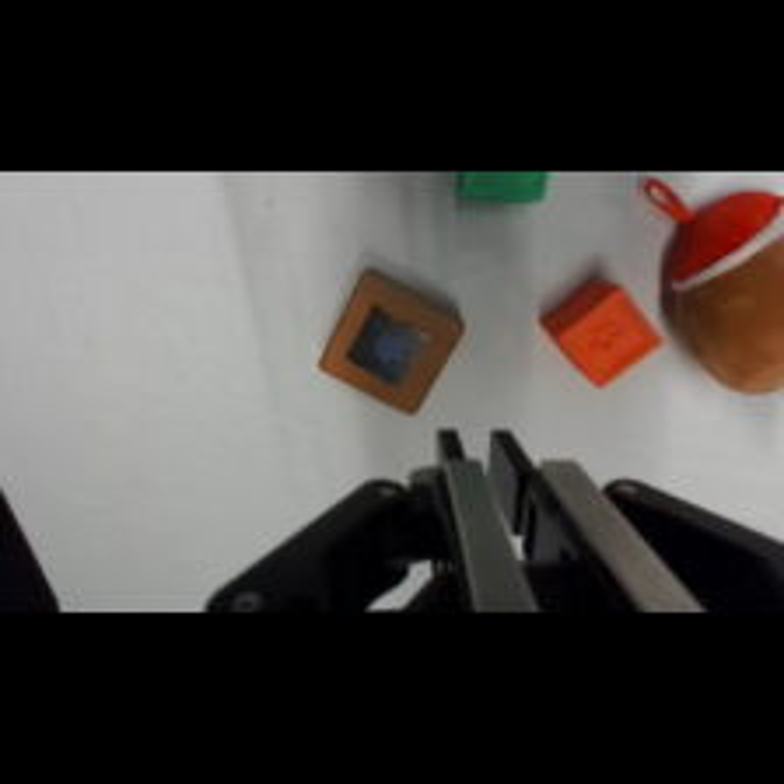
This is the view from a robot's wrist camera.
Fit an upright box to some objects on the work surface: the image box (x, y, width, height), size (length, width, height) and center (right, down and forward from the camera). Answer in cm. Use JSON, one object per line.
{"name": "orange cube", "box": [542, 280, 120, 108], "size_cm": [6.3, 5.9, 5.0], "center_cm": [16.0, -4.8, 33.7]}

